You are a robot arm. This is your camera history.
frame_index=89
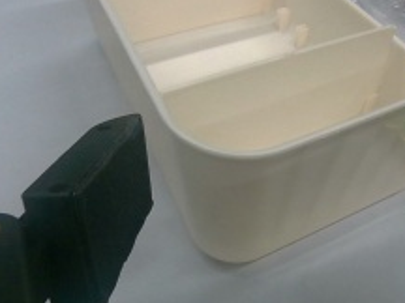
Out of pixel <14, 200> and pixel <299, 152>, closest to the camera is pixel <299, 152>.
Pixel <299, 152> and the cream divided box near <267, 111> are 9.5 cm apart.
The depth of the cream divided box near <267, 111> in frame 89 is 20.5 cm.
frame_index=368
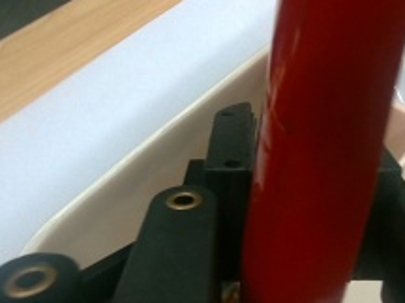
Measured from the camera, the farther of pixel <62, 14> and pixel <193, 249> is pixel <62, 14>.
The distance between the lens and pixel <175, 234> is 6.9 cm.
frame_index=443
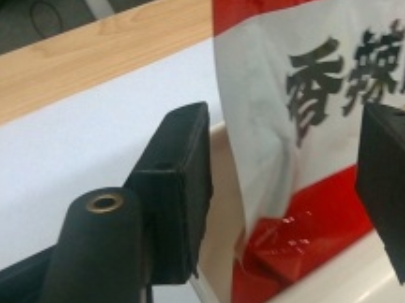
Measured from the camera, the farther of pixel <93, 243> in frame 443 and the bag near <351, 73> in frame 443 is the bag near <351, 73> in frame 443.
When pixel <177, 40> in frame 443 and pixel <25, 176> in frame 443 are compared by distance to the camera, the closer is pixel <25, 176> in frame 443.
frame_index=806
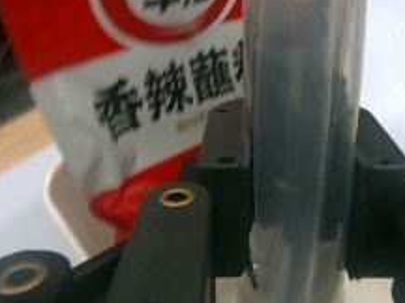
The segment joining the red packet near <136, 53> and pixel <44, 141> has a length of 25.0 cm.
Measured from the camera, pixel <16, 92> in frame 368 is 29.1 cm away.
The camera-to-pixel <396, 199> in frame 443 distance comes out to 8.4 cm.
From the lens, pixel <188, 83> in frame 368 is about 24.7 cm away.
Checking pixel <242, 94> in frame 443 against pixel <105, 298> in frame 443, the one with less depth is pixel <105, 298> in frame 443.
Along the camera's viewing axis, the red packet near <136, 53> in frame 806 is 19.3 cm out.
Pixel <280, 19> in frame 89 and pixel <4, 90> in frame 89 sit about 19.1 cm from each other.
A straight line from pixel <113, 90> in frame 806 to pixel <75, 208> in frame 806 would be 5.8 cm long.
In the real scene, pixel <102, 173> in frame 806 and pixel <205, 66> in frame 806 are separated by 7.7 cm, point to point.
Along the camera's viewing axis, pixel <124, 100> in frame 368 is 24.5 cm out.
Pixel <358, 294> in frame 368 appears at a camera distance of 16.0 cm.
